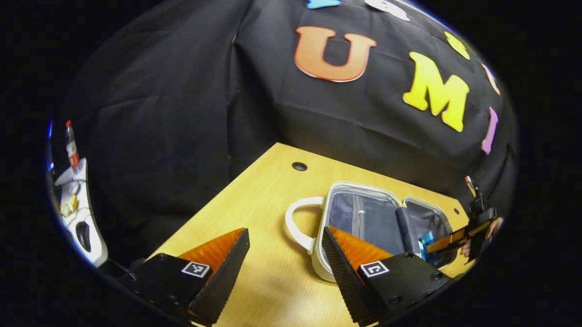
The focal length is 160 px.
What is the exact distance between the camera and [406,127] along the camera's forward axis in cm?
45.0

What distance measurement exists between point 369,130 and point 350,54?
1.069 ft

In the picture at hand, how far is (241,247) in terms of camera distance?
10.9cm

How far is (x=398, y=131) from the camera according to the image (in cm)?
46.9

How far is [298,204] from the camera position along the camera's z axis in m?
0.282

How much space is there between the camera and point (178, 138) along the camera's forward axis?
45.4 cm

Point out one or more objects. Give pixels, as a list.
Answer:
- wooden table [270,290]

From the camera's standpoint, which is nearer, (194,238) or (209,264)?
(209,264)

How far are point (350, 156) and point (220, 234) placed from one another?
0.509 metres

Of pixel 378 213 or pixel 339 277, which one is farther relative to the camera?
pixel 378 213

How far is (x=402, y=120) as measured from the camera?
44.4 centimetres

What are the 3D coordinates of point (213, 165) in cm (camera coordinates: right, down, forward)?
(-32.2, 0.9, 59.5)

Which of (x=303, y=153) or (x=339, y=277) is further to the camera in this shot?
(x=303, y=153)

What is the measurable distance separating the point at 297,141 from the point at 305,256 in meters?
0.460

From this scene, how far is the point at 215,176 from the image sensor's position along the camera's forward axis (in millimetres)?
620

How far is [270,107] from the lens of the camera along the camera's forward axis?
1.800 ft

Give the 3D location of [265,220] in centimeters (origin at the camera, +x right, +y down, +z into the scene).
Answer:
(-4.6, 11.7, 26.4)

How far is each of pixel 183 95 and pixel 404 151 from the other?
84.2 centimetres
